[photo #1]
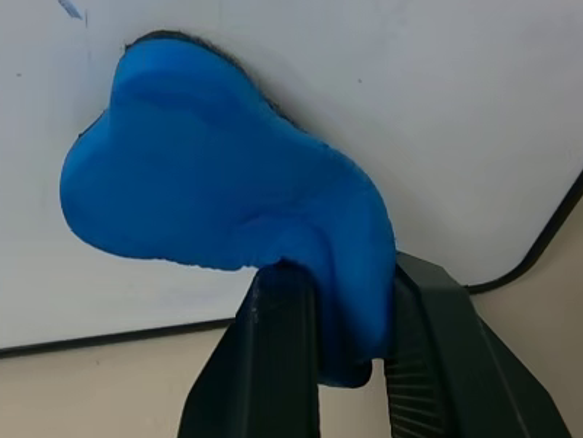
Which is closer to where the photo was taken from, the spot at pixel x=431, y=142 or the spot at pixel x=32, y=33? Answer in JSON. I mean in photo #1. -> {"estimate": "spot at pixel x=32, y=33"}
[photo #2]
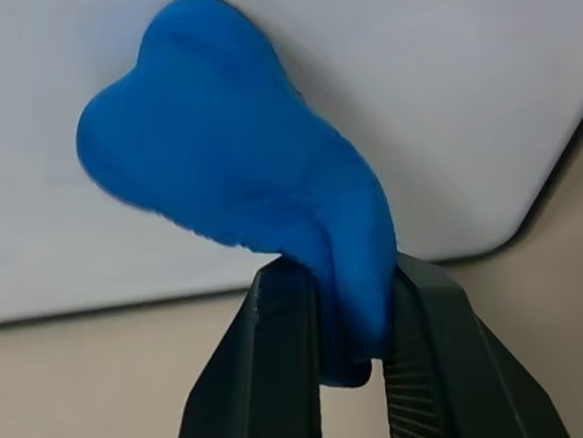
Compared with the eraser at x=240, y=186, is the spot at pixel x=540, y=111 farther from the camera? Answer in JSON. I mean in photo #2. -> {"estimate": true}
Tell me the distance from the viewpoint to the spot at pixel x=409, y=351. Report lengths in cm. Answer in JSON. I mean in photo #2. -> {"estimate_cm": 7.5}
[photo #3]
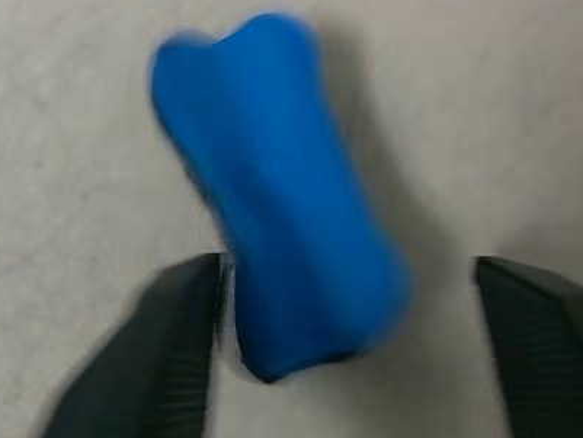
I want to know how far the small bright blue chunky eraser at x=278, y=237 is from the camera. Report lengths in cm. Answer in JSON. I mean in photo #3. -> {"estimate_cm": 10.3}
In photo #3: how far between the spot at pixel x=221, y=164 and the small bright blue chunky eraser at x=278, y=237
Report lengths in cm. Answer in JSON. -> {"estimate_cm": 1.8}
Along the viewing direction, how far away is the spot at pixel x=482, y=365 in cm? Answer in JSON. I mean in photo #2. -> {"estimate_cm": 6.8}
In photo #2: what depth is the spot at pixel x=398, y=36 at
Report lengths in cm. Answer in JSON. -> {"estimate_cm": 9.6}
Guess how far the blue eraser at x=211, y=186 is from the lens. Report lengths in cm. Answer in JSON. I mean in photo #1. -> {"estimate_cm": 8.5}
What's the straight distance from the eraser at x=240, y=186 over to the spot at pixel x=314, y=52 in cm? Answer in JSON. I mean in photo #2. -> {"estimate_cm": 2.7}
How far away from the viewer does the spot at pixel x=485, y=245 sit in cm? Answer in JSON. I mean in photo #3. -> {"estimate_cm": 11.5}
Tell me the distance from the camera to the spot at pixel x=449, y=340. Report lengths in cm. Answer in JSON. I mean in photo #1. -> {"estimate_cm": 7.1}
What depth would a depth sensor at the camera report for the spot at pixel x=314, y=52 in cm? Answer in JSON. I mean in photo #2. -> {"estimate_cm": 9.7}
